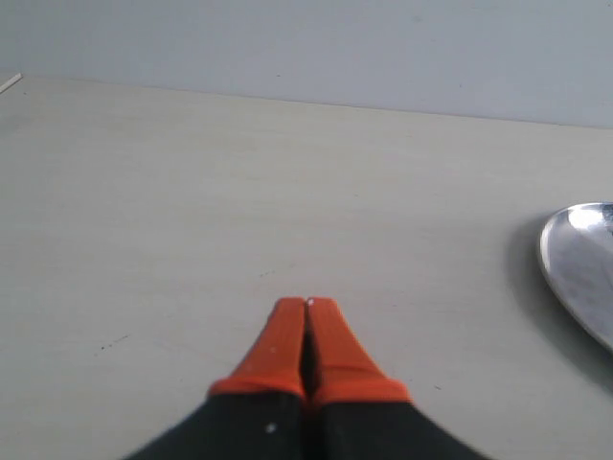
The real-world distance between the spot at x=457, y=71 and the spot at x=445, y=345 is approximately 0.43 metres.
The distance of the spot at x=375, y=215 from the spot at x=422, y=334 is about 0.14 metres.
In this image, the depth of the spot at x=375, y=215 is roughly 0.46 metres.
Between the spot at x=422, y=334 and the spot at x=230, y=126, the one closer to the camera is the spot at x=422, y=334.
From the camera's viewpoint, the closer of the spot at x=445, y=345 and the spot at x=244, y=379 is the spot at x=244, y=379.
